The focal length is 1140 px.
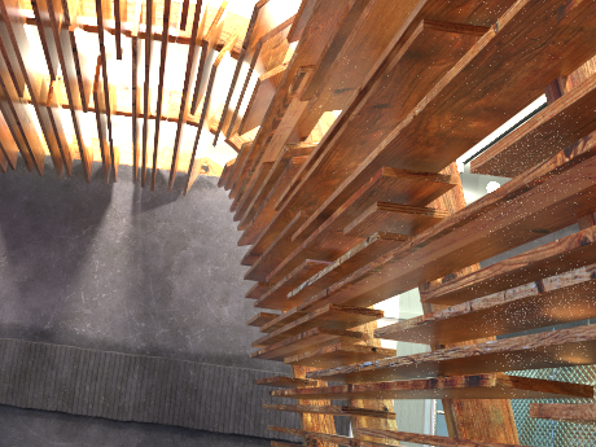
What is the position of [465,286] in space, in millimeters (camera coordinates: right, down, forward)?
(360, 130, 2576)

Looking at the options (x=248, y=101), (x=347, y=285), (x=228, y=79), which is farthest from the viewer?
(x=228, y=79)

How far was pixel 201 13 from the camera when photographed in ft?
14.9

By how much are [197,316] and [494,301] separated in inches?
242

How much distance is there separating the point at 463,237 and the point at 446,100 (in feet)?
1.16

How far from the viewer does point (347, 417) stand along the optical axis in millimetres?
8513

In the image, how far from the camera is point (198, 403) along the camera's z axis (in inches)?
329

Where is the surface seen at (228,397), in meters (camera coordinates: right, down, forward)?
(-0.50, 1.21, 8.40)

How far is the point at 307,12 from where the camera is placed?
387 centimetres

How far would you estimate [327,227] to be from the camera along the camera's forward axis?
4.08 meters

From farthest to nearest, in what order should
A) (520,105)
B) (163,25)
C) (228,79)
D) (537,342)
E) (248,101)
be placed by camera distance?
(228,79) > (248,101) > (163,25) > (520,105) > (537,342)

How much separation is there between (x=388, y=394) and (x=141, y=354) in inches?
186

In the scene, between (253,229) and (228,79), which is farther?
(228,79)

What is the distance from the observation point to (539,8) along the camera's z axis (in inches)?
77.6

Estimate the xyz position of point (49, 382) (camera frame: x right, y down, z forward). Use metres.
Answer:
(-1.76, 1.12, 8.24)

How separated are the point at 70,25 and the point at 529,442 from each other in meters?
2.83

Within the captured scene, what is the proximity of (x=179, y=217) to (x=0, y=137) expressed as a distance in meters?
1.70

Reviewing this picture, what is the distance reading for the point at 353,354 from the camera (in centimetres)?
444

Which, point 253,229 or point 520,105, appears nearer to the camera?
point 520,105

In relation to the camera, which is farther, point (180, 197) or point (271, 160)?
point (180, 197)

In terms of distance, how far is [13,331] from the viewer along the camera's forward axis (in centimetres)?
827

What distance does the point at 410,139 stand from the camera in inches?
117

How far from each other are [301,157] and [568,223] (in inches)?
90.6
